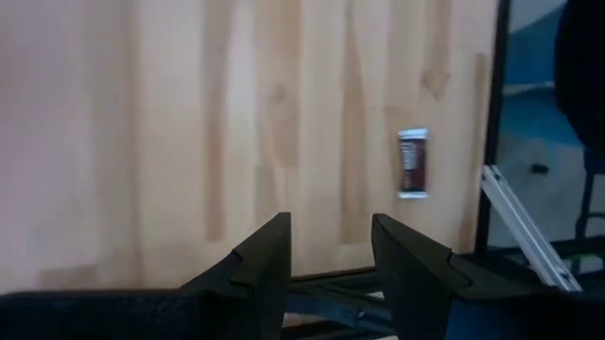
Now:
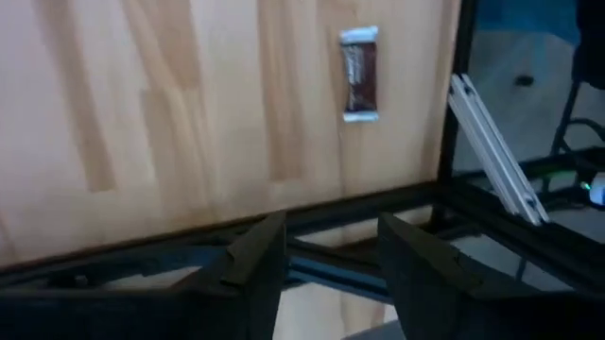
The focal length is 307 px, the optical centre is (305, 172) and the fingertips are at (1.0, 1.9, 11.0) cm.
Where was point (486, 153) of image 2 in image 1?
[518, 228]
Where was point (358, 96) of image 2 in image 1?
[411, 179]
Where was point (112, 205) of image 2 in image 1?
[218, 253]
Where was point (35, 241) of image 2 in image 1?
[157, 275]
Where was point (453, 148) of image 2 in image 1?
[487, 226]
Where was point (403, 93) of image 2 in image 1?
[445, 178]
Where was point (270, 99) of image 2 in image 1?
[345, 177]
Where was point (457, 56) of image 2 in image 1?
[487, 151]
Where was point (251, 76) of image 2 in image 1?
[333, 161]
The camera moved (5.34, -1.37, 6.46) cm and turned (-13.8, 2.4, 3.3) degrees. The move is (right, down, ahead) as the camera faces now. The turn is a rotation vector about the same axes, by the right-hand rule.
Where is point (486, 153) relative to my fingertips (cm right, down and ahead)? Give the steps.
In image 1: (518, 228)
Lens distortion: small, but there's too little parallax to triangulate reliably
Depth by eye ≈ 27.7 cm
Right of the camera ≈ 16.5 cm
Down from the camera ≈ -1.8 cm
Offset = (right, down, depth) − fingertips = (16.5, -1.8, 27.7) − (1.0, 1.9, 11.0) = (15.5, -3.7, 16.7) cm
Is that point where the fingertips would close? no
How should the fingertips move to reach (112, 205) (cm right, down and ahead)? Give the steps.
In image 1: (218, 253)
Lens distortion: small
With the camera's turn undone = (218, 253) rotated by (13.8, -2.4, -3.3) degrees = (210, 183)
Parallax in x = 210 − 112 = 98 px
Pixels from centre = 210 − 305 = -95 px
Depth = (focal length × move right − pixels from centre × move ahead) ÷ parallax = (307 × 5.34 − (-95) × 6.46) ÷ 98 = (1639.38 − (-613.7)) ÷ 98 = 2253.08 ÷ 98 = 23.0 cm
Right of the camera = (x − centre x) × depth ÷ focal length = (112 − 305) × 23.0 ÷ 307 = -14.5 cm
Down from the camera = (y − centre y) × depth ÷ focal length = (205 − 172) × 23.0 ÷ 307 = 2.5 cm
Offset = (right, down, depth) − fingertips = (-14.5, 2.5, 23.0) − (1.0, 1.9, 11.0) = (-15.5, 0.6, 12.0) cm
Is that point where the fingertips would close? no
